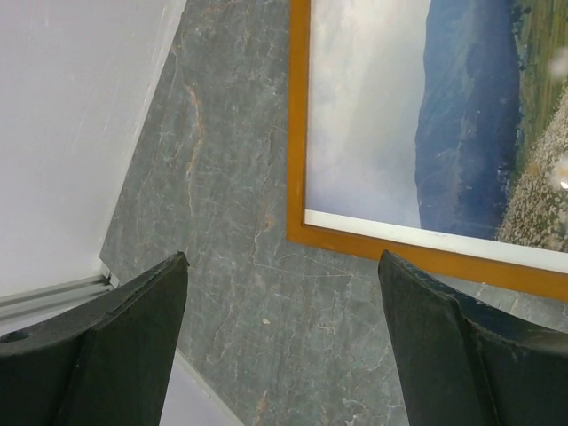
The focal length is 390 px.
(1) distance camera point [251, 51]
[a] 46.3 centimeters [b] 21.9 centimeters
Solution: a
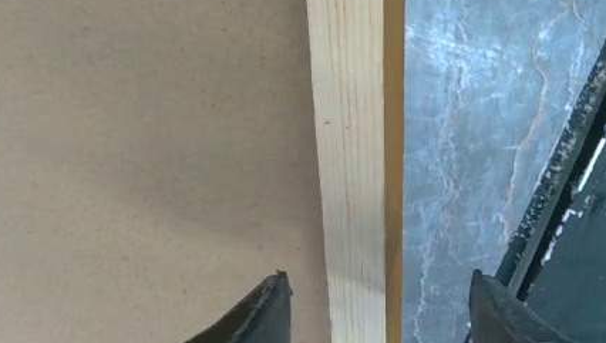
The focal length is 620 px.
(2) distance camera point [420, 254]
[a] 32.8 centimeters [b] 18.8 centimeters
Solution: a
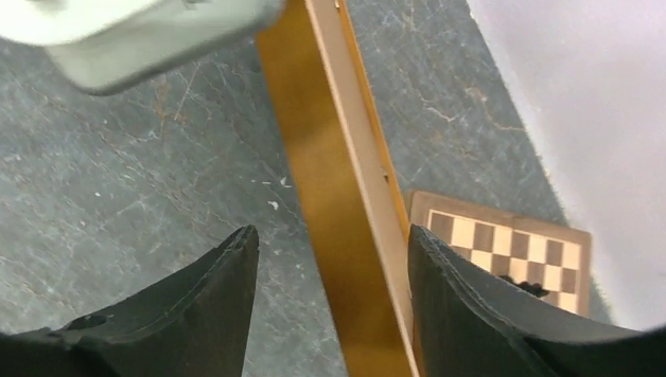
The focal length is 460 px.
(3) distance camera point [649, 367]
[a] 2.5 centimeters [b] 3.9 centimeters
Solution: b
